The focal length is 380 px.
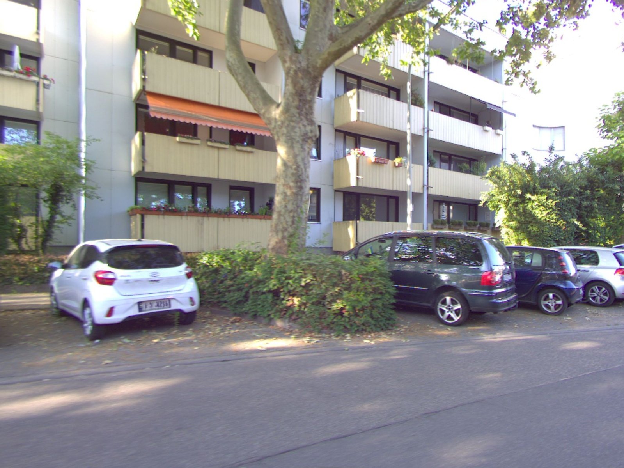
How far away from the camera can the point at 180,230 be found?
47.4 ft

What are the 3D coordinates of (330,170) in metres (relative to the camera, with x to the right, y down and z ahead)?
(0.88, -2.86, 18.00)

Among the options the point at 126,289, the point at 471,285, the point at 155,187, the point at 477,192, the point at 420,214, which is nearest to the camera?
the point at 126,289

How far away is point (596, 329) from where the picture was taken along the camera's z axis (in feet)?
23.2

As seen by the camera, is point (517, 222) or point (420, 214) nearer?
point (517, 222)

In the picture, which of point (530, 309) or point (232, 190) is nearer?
point (530, 309)

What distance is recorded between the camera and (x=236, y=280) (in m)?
7.84

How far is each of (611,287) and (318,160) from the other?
12.0 meters

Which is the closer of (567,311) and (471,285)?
(471,285)

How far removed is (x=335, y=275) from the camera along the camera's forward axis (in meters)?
6.70

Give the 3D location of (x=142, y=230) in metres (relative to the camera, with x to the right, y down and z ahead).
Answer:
(-5.88, -0.12, 13.77)

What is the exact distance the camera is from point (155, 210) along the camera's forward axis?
13.8 meters

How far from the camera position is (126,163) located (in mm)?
15100

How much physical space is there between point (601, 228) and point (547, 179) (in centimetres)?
370

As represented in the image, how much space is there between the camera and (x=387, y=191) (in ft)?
64.5

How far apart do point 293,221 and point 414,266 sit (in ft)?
8.65

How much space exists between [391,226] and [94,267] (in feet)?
44.6

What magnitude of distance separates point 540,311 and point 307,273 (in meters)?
5.71

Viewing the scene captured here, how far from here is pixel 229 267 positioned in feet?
27.4

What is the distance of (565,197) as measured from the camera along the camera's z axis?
16186mm

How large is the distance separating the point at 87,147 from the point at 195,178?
12.1ft

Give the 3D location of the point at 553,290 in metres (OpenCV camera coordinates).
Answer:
(5.36, 1.20, 8.22)

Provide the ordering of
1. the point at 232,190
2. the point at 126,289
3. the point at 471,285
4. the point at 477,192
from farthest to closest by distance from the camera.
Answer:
the point at 477,192, the point at 232,190, the point at 471,285, the point at 126,289
